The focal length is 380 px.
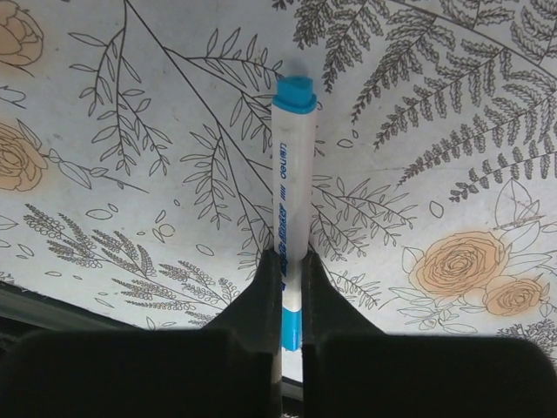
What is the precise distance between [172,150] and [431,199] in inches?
3.60

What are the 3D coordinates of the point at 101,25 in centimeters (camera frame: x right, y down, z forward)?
(-4.6, -4.7, 10.0)

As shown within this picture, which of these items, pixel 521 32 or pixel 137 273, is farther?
pixel 137 273

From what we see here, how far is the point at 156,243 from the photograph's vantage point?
146 mm

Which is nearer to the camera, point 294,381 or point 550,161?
point 550,161

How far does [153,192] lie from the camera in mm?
132

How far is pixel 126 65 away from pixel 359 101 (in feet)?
0.220

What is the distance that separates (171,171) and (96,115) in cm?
2.7

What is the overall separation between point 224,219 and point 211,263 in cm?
2.4

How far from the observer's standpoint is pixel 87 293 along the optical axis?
0.537ft

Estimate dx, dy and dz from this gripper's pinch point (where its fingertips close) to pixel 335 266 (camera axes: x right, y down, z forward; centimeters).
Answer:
(1.7, 0.3, 0.5)

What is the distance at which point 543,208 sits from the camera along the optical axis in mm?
136

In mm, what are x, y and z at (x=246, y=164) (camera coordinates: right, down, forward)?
(-10, -15, 125)

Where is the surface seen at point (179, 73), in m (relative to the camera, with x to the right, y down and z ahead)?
(-0.028, -0.038, 0.107)

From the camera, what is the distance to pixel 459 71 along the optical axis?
0.106 metres

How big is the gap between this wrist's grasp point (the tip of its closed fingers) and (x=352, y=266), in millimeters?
24

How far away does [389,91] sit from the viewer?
4.30 inches

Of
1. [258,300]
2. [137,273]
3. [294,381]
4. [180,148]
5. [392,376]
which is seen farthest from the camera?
[294,381]

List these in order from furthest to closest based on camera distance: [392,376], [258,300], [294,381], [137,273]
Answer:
1. [294,381]
2. [137,273]
3. [258,300]
4. [392,376]

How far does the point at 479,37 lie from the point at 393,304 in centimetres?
11.6

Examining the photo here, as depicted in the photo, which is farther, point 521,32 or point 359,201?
point 359,201

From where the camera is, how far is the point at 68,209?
0.136 metres

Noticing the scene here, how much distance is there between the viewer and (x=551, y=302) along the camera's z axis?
0.171 meters

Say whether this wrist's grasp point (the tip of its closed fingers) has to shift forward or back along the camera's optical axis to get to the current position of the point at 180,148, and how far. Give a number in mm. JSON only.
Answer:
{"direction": "back", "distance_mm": 28}

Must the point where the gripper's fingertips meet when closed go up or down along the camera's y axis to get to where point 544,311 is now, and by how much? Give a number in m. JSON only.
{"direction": "down", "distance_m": 0.030}

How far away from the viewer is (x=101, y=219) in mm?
139
